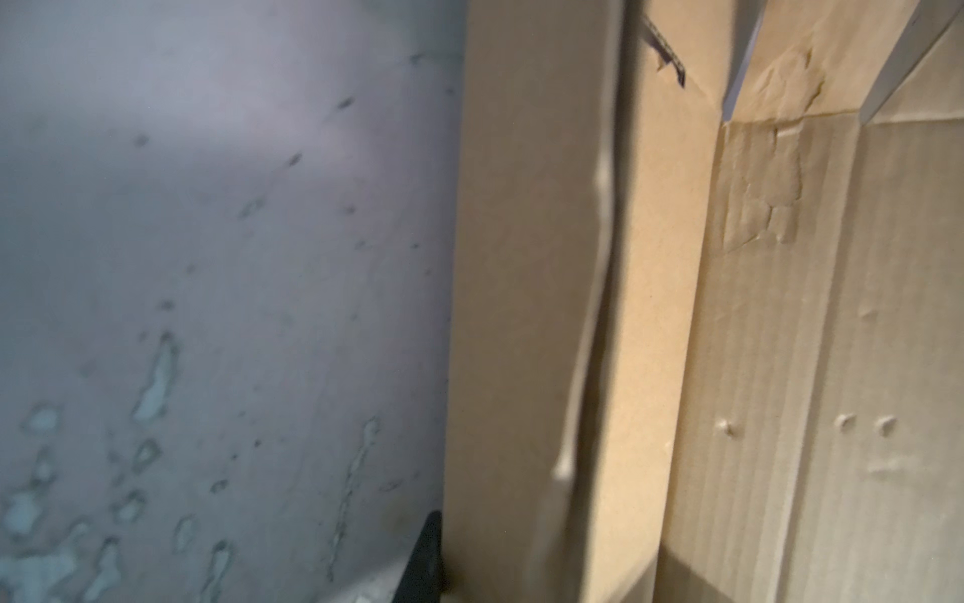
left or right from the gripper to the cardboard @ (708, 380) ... Right
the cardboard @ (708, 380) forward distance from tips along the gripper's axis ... 0.04 meters
